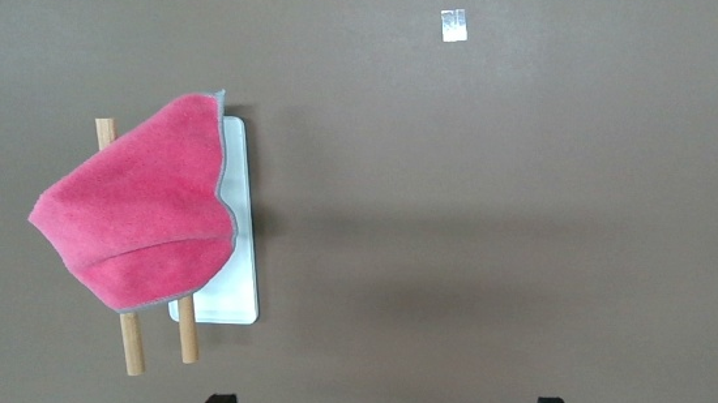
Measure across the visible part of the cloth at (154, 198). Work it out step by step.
True size ≈ 14.9 cm
Endpoints: (115, 141), (210, 277)
Size in the image = √((210 - 115)² + (277 - 141)²) = 166 px
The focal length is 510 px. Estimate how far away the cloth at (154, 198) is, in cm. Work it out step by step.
Distance = focal length × true size / size in the image = 510 × 14.9 / 166 = 45.8 cm
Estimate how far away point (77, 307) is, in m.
0.61
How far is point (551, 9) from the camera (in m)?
0.51
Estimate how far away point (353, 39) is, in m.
0.53
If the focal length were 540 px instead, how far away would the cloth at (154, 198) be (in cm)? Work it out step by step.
Distance = focal length × true size / size in the image = 540 × 14.9 / 166 = 48.5 cm
